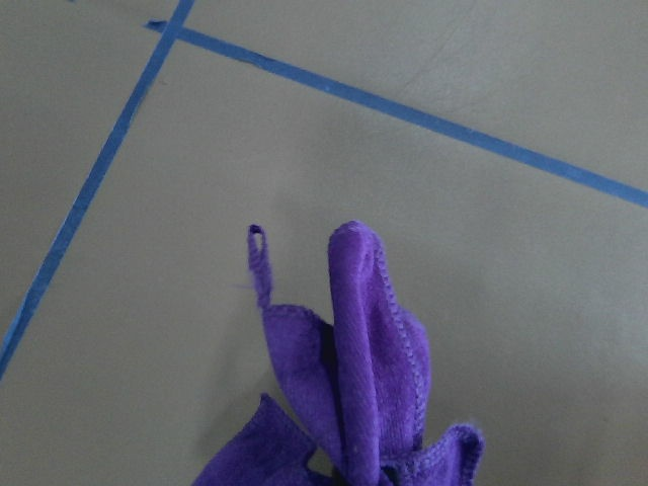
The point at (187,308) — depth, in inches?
Around 11.0 inches
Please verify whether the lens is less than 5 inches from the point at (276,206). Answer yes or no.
No
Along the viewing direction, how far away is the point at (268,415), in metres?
Around 0.257 metres
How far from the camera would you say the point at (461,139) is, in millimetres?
Around 302 millimetres
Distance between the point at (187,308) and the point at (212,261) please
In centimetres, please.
Around 3.1 centimetres
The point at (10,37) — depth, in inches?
Around 12.3 inches
